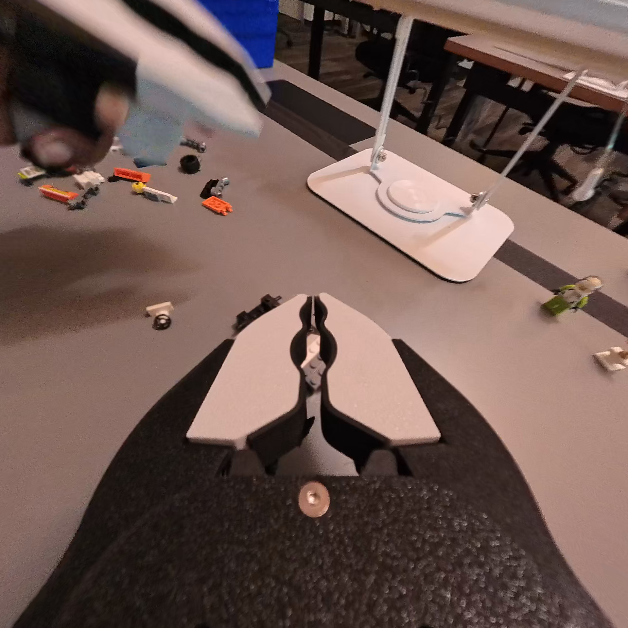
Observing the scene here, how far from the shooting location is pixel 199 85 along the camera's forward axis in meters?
0.12

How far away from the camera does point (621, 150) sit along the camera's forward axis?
40.95 inches

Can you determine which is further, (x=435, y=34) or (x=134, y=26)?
(x=435, y=34)

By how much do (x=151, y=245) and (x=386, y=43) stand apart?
2.25 meters

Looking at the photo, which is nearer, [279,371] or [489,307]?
[279,371]

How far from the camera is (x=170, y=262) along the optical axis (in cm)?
23.1

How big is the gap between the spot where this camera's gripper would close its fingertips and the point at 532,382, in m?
0.20

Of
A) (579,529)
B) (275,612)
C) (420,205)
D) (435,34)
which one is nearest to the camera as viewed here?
(275,612)

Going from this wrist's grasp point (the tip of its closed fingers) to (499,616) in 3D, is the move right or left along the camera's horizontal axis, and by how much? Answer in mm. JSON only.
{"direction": "right", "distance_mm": 26}

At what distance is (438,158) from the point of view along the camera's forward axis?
408 mm

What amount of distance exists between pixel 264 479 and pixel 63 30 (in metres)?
0.16

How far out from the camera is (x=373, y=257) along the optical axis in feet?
0.88

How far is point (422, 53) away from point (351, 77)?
1.86 metres

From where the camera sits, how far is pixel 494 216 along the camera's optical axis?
329mm

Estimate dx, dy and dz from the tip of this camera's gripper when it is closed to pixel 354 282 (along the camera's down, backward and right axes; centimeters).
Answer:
(-2.1, -10.1, 3.8)

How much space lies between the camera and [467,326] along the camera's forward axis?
0.23 m

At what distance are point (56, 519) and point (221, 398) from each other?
142 mm

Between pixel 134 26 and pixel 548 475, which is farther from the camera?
pixel 548 475

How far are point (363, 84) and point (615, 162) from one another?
7.865ft

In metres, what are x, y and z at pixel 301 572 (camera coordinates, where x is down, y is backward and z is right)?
(0.040, -0.041, -0.002)

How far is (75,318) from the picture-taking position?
0.631 feet

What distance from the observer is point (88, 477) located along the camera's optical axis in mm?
142

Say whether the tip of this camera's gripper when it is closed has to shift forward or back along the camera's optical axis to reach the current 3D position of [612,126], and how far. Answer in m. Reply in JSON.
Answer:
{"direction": "forward", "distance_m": 0.944}

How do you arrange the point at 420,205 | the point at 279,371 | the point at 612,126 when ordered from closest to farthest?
the point at 279,371 → the point at 420,205 → the point at 612,126

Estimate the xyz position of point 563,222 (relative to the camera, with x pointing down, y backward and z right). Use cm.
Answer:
(-12.1, -34.9, 33.0)

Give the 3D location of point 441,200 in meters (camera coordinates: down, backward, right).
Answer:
(-0.139, -0.325, 0.158)

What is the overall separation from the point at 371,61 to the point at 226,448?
2438mm
